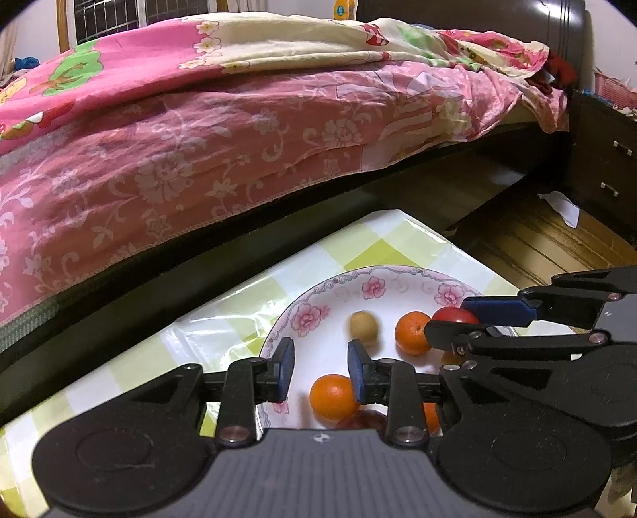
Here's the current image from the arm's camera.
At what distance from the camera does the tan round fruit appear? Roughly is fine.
roughly 210mm
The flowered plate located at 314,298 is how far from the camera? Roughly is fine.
roughly 216mm
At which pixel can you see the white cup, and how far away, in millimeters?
I don't see the white cup anywhere in the frame.
